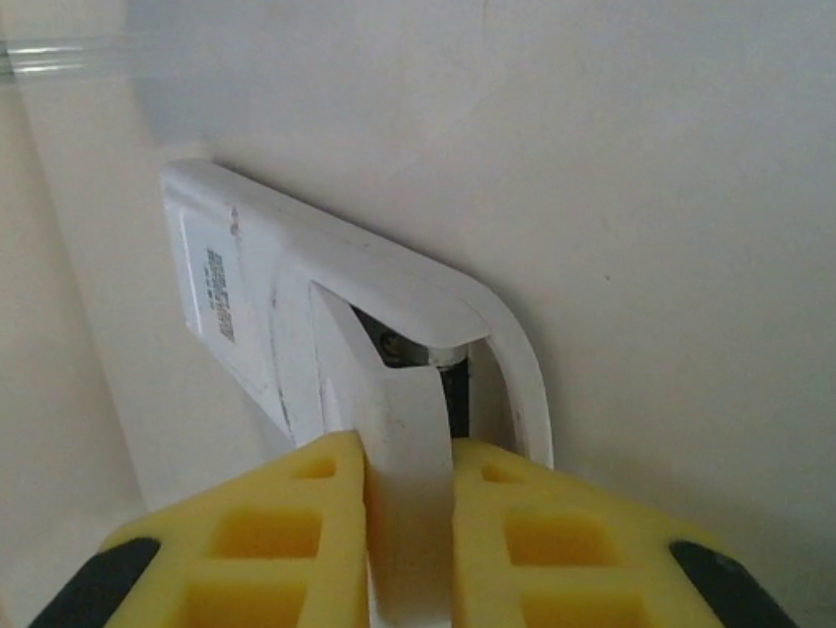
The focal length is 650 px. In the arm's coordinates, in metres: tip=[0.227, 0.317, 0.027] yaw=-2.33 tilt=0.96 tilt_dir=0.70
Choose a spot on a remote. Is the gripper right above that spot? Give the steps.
Remote: at (237, 278)
Spot straight below the gripper: (509, 426)
Error right in the image: about -0.070 m
Error up in the image: about 0.004 m
Image right, in the arm's axes = (cos(yaw), sin(yaw)) = (cos(-2.33), sin(-2.33)) = (-0.688, -0.725)
Image up, in the arm's axes = (-sin(yaw), cos(yaw)) = (0.725, -0.688)
Move = error right * image right + error up * image up = -0.070 * (-0.688, -0.725) + 0.004 * (0.725, -0.688) = (0.051, 0.048) m
Target = tip + move = (0.227, 0.317) + (0.051, 0.048) = (0.278, 0.365) m
Length of the move = sqrt(0.051^2 + 0.048^2) = 0.070 m
Lined up (within 0.02 m)? 0.070 >= 0.02, so no
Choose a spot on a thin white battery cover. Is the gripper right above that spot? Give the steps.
Thin white battery cover: at (401, 398)
Spot straight below the gripper: (509, 426)
Error right in the image: about 0.005 m, ignoring height (the point only appears left of the landing spot because of the viewpoint)
Error up in the image: about 0.018 m
Image right, in the arm's axes = (cos(yaw), sin(yaw)) = (cos(-2.33), sin(-2.33)) = (-0.688, -0.725)
Image up, in the arm's axes = (-sin(yaw), cos(yaw)) = (0.725, -0.688)
Move = error right * image right + error up * image up = 0.005 * (-0.688, -0.725) + 0.018 * (0.725, -0.688) = (0.010, -0.016) m
Target = tip + move = (0.227, 0.317) + (0.010, -0.016) = (0.237, 0.301) m
Length of the move = sqrt(0.010^2 + (-0.016)^2) = 0.019 m
Lined up (within 0.02 m)? 0.019 < 0.02, so yes
